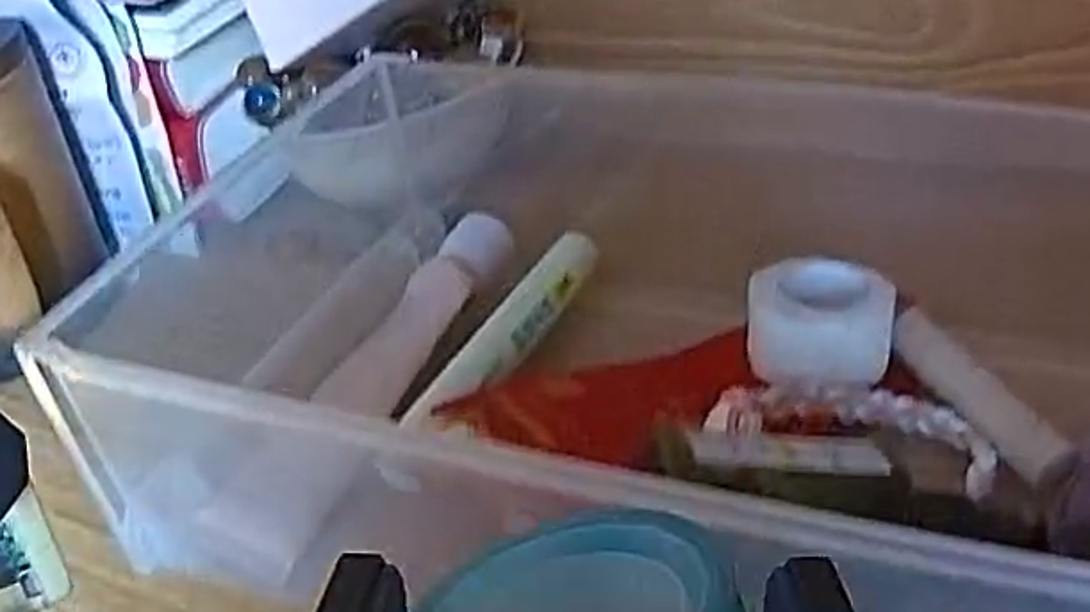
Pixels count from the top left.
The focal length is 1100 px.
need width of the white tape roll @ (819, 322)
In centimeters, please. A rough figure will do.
4
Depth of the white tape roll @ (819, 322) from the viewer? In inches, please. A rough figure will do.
11
